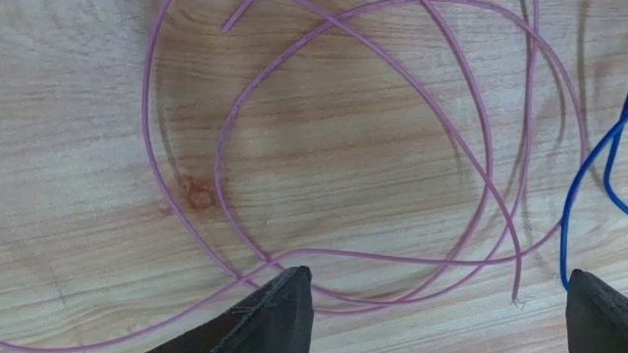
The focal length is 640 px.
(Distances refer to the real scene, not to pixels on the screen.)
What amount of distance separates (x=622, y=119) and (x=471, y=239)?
5.5cm

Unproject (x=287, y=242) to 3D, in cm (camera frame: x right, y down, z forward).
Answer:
(-0.7, 1.8, 17.8)

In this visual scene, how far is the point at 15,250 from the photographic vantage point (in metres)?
0.175

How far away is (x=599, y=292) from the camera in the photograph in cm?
11.6

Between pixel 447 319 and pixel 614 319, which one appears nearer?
pixel 614 319

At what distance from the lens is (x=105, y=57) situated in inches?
6.21

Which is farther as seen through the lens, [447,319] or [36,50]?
[447,319]

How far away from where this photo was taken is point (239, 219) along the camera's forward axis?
0.175 m

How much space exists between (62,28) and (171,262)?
0.062 m

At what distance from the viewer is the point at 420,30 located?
158 mm

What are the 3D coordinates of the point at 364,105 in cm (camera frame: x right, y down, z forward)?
(1.3, -1.8, 16.5)

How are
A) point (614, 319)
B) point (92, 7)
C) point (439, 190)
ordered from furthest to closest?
1. point (439, 190)
2. point (92, 7)
3. point (614, 319)

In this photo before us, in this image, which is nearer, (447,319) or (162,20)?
(162,20)

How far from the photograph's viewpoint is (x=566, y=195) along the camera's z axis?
0.177 meters

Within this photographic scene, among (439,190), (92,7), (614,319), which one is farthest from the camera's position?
(439,190)

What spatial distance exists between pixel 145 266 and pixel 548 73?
0.389 feet

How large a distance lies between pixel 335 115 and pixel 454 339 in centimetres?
8.3

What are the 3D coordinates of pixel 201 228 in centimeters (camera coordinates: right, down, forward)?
(-2.8, 1.4, 17.6)

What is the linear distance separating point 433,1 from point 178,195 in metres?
0.081

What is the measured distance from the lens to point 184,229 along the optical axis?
0.175 meters

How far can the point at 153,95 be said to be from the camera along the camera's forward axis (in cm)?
16.1

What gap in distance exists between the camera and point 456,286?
18.7 centimetres

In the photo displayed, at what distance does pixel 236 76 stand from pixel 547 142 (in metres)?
0.084
